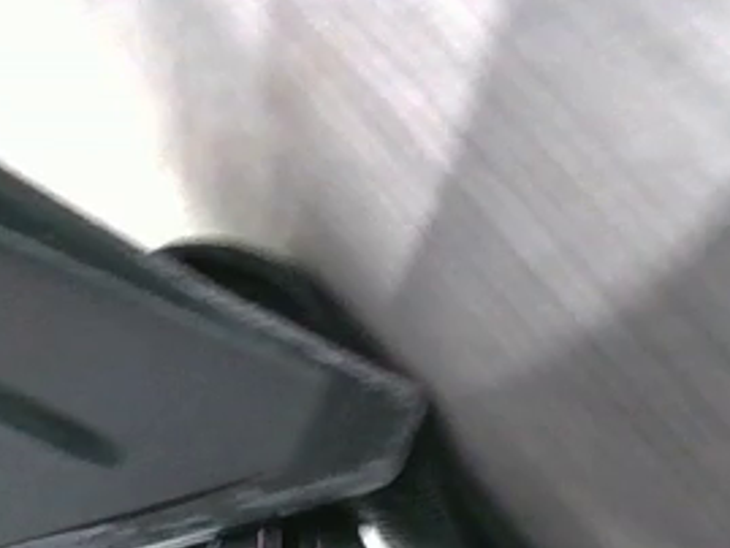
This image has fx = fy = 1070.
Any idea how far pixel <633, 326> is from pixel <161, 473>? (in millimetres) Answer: 59
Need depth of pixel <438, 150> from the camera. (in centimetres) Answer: 10.1
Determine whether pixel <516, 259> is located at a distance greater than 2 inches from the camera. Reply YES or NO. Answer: YES.
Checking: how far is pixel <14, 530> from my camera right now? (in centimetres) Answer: 11.5
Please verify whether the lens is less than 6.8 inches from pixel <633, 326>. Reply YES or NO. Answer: YES.
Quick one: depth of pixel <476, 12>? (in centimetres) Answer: 8.5
